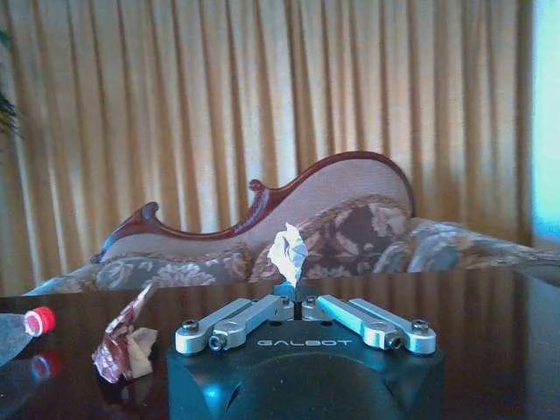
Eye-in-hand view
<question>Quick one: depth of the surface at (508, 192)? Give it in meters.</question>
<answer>Looks like 2.279 m.</answer>
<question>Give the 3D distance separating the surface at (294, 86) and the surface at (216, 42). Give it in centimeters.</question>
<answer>It's about 57.8 cm.</answer>
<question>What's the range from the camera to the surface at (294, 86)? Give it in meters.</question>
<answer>It's roughly 2.216 m from the lens.</answer>
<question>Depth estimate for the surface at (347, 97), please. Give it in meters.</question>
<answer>Close to 2.266 m.</answer>
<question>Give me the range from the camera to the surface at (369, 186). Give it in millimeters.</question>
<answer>Looks like 1691 mm.</answer>
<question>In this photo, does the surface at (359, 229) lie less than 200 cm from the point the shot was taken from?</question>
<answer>yes</answer>
